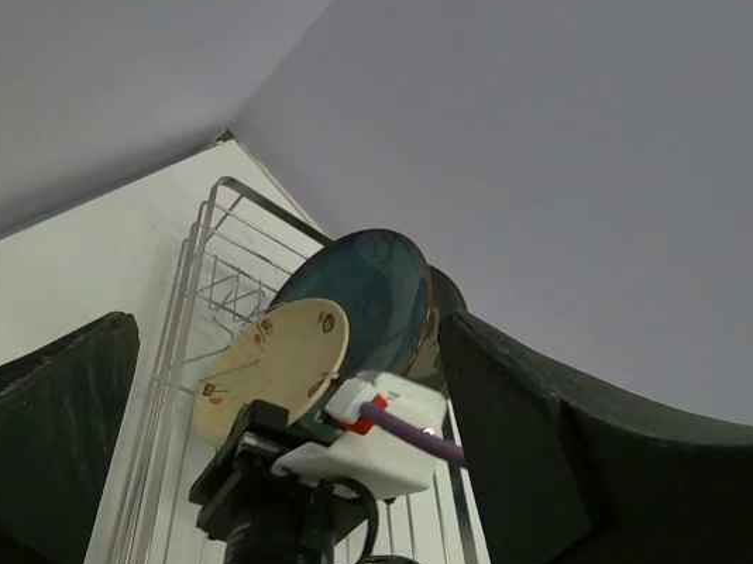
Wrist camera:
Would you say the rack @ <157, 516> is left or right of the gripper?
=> left
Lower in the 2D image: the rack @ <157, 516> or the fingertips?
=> the rack @ <157, 516>
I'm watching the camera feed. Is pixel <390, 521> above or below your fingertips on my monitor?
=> below
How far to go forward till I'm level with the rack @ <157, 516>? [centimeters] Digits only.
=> 3.0
